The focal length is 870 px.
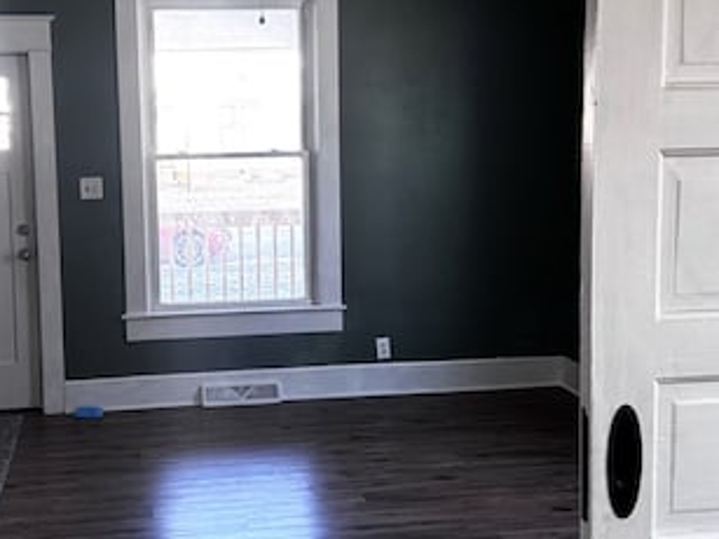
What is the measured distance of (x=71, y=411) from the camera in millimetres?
4729

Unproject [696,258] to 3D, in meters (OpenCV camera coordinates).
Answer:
(0.47, -0.02, 1.29)

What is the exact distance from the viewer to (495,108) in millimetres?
5107

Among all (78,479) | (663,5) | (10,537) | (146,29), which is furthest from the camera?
(146,29)

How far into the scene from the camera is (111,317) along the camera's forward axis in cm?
476

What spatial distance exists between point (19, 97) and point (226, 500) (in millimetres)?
2461

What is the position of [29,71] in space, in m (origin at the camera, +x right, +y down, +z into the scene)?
(-1.79, -1.07, 4.48)

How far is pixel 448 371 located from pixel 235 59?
7.19ft

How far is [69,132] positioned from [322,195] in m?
1.45

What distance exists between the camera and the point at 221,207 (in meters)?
4.88

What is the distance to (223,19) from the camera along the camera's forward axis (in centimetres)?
472

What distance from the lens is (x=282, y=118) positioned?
488 centimetres

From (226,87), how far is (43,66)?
1.01 m

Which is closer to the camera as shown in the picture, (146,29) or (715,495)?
(715,495)

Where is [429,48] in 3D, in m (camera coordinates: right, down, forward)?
(0.39, -1.27, 4.98)

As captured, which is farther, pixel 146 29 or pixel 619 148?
pixel 146 29

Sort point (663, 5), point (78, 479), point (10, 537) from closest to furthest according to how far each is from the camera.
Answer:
point (663, 5), point (10, 537), point (78, 479)

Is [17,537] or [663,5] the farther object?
[17,537]

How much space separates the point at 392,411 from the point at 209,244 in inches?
54.1

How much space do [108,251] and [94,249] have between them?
0.08 metres

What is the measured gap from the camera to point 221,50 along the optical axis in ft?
15.6

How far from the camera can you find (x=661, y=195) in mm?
1263

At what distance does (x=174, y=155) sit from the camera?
475cm
